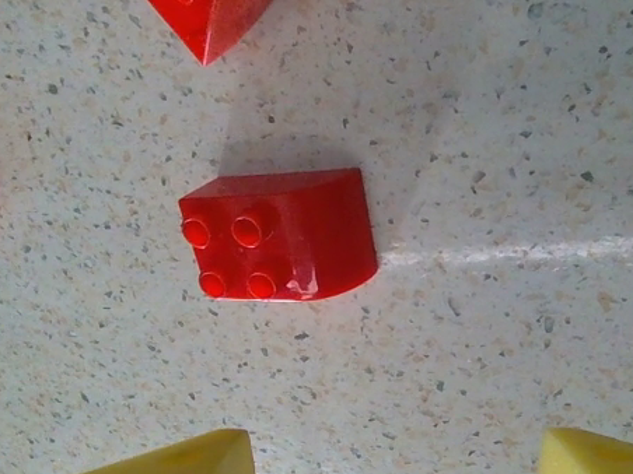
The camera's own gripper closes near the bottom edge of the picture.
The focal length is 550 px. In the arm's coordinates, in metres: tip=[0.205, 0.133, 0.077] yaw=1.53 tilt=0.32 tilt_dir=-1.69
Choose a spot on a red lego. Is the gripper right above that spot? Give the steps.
Red lego: pixel (279, 237)
Going straight down, the gripper lands at: (471, 275)
Gap right in the picture ≈ -0.048 m
Gap up in the picture ≈ 0.014 m
Picture right, in the arm's axes = (cos(yaw), sin(yaw)) = (cos(1.53), sin(1.53)) = (0.041, 0.999)
Picture up, in the arm's axes = (-sin(yaw), cos(yaw)) = (-0.999, 0.041)
Move = gap right * picture right + gap up * picture up = -0.048 * (0.041, 0.999) + 0.014 * (-0.999, 0.041) = (-0.016, -0.047) m
Goal = tip + move = (0.205, 0.133) + (-0.016, -0.047) = (0.189, 0.086) m
Distance to move = sqrt((-0.016)^2 + (-0.047)^2) = 0.050 m
Lined up (within 0.02 m)? 0.050 >= 0.02, so no
